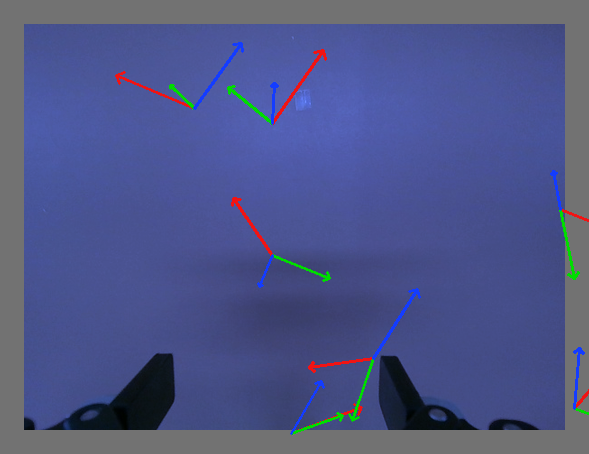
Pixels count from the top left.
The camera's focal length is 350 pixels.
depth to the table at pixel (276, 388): 24.8 inches
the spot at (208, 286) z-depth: 23.8 inches
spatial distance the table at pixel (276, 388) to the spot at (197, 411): 6.2 inches
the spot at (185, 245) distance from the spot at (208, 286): 3.2 inches
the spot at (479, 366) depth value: 23.5 inches
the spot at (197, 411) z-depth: 25.5 inches
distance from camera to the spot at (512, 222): 21.9 inches
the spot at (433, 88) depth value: 20.8 inches
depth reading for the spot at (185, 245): 23.4 inches
